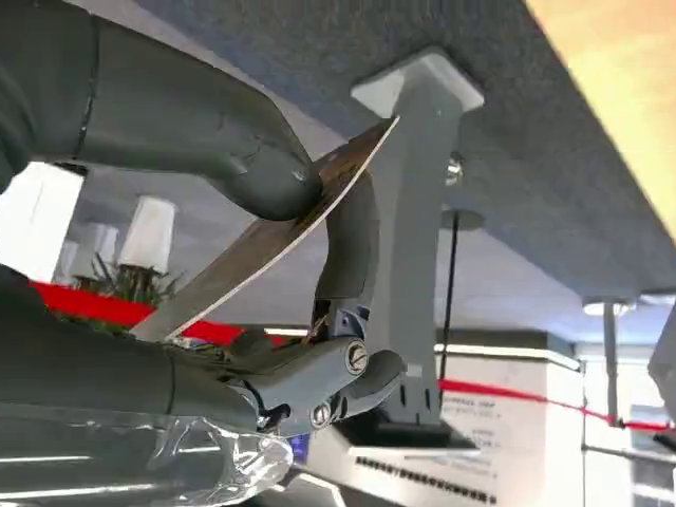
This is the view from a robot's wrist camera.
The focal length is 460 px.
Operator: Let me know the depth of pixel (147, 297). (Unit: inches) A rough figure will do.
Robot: Roughly 104 in.
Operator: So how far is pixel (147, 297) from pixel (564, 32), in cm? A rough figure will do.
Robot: Roughly 274 cm.
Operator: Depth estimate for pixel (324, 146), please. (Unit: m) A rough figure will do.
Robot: Roughly 1.92 m.
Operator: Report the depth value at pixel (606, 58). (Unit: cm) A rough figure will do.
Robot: Roughly 25 cm.
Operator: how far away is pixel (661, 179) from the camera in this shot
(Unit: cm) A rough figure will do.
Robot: Roughly 36 cm.
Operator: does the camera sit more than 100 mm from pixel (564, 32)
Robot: Yes.
